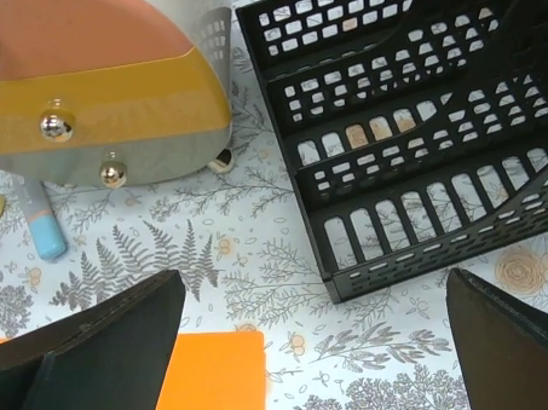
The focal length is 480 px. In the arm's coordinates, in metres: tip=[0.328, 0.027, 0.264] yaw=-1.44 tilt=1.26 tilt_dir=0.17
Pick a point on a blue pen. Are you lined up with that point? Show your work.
Blue pen: at (48, 242)
Spot straight below the gripper: (353, 361)
Gap right in the picture ≈ -0.271 m
Gap up in the picture ≈ 0.103 m
Picture right, in the arm's axes = (cos(yaw), sin(yaw)) = (cos(-1.44), sin(-1.44)) = (0.130, -0.991)
Picture up, in the arm's axes = (-sin(yaw), cos(yaw)) = (0.991, 0.130)
Move = gap right × picture right + gap up × picture up = -0.271 × (0.130, -0.991) + 0.103 × (0.991, 0.130) = (0.067, 0.282) m
Goal = tip + move = (0.328, 0.027) + (0.067, 0.282) = (0.395, 0.309) m
Distance to move = √(0.067² + 0.282²) = 0.290 m
Lined up (within 0.02 m)? 0.290 ≥ 0.02, so no
